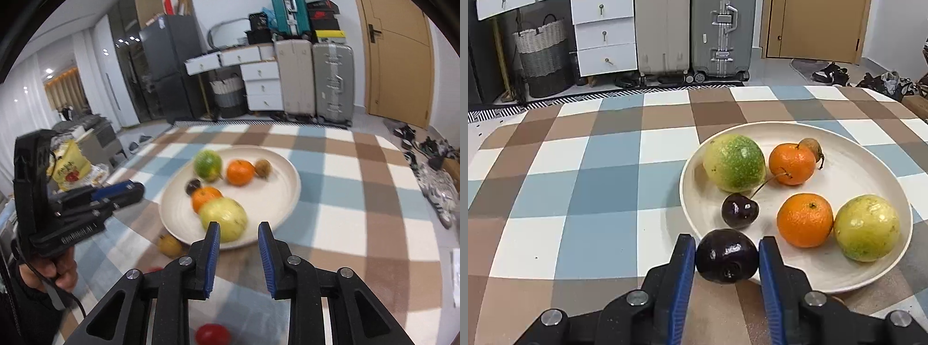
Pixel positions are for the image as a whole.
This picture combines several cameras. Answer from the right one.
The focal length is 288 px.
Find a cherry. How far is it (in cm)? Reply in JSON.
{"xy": [740, 210], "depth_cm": 20.8}
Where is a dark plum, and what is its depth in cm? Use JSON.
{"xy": [728, 257], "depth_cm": 11.4}
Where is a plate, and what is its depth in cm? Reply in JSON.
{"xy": [871, 160], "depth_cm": 26.8}
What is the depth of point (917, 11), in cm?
156.3
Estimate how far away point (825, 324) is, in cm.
6.5
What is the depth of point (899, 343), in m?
0.05
